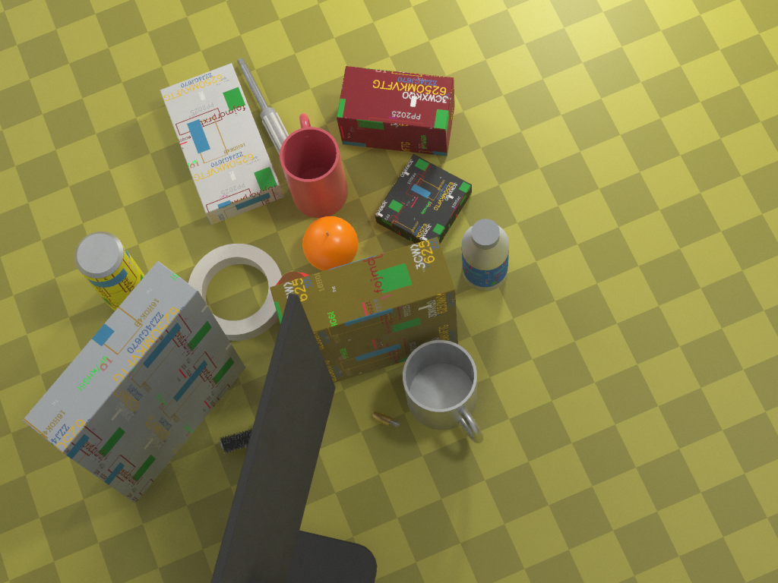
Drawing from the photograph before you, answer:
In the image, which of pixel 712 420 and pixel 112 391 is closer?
pixel 112 391

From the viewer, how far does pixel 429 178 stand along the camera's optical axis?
1574 millimetres

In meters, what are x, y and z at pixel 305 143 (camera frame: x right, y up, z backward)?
(-0.094, 0.167, -1.544)

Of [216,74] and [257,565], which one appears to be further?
[216,74]

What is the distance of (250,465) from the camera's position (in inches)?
43.83

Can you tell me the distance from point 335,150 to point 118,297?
28.9 cm

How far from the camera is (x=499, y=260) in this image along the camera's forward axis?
1475 mm

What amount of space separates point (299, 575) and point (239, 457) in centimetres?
14.8

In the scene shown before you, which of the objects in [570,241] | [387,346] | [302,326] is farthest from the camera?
[570,241]

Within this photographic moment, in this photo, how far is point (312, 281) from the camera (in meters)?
1.363

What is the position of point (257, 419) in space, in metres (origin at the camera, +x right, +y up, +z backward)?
(-0.108, -0.105, -1.125)

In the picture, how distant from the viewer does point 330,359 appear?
144.6 cm

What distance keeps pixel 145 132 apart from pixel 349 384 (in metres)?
0.401

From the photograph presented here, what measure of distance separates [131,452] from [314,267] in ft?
1.039

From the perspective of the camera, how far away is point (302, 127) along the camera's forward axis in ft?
5.024

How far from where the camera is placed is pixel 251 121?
160.0cm

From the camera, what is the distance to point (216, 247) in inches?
62.72
